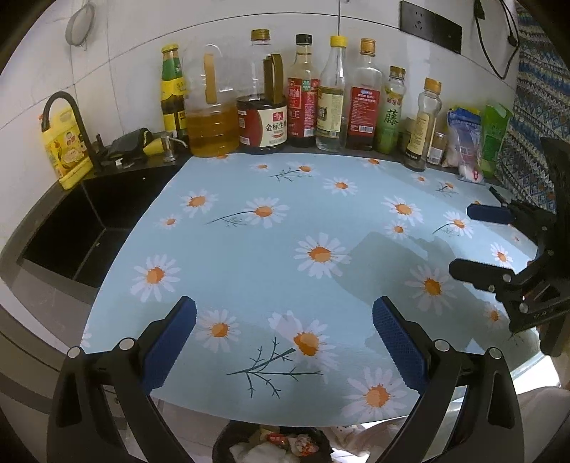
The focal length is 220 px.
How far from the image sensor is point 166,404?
120mm

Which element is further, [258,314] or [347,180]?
[347,180]

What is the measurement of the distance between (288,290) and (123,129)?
654 millimetres

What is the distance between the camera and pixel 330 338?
6.63 inches

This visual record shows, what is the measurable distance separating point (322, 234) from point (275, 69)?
29.5 centimetres

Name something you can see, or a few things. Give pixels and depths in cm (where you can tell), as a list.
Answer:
- daisy-print table (249, 256): 23.2 cm
- yellow detergent bottle (64, 146)
- black faucet (82, 128)
- black-lined trash bin (274, 445)
- dark sink (71, 228)

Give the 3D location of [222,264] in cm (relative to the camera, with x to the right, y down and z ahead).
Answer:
(-6.7, 2.8, 22.4)

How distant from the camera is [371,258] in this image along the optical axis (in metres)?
0.229

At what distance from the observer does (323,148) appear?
16.63 inches

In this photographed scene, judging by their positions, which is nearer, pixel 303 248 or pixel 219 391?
pixel 219 391

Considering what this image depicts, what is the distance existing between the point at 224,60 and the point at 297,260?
0.385 metres

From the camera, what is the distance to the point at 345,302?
19.3 centimetres

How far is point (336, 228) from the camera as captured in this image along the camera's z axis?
0.263m

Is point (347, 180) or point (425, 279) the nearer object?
point (425, 279)

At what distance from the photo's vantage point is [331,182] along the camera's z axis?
0.338m

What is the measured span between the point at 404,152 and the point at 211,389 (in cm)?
49.9

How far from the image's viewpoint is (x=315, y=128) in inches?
16.19

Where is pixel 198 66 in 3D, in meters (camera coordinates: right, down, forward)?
(-0.175, -0.341, 0.314)
